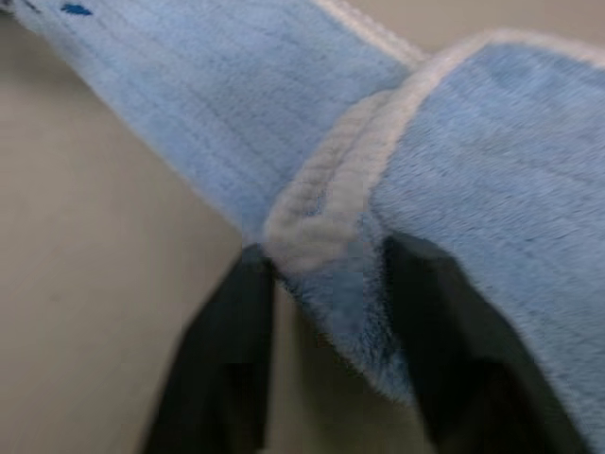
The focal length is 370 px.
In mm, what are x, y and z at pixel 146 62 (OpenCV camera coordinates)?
(-55, -60, 134)

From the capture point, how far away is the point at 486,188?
0.101 metres

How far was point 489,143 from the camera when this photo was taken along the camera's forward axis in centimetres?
10.7

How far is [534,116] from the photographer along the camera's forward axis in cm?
11.4

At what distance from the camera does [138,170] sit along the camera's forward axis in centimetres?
12.3

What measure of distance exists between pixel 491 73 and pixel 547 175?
0.041 m

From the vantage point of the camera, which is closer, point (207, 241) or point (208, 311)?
point (208, 311)

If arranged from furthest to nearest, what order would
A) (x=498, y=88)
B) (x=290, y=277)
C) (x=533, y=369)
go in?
1. (x=498, y=88)
2. (x=290, y=277)
3. (x=533, y=369)

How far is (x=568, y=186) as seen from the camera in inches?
4.00

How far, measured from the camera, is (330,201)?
0.093m

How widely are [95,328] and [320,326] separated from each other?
0.208 feet

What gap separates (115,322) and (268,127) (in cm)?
7.3

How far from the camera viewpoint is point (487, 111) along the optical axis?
0.374ft

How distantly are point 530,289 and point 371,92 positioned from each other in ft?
0.249

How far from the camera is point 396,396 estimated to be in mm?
84

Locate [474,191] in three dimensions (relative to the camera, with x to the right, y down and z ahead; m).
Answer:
(0.047, -0.010, 0.100)

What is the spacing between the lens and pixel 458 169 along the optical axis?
0.102 metres

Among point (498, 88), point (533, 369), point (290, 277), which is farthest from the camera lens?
point (498, 88)

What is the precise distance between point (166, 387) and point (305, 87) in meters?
0.102

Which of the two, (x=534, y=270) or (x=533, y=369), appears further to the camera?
(x=534, y=270)

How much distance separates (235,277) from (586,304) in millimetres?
83

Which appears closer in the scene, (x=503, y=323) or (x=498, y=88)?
(x=503, y=323)

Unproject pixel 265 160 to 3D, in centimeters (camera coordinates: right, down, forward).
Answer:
(-1.0, -2.0, 11.1)
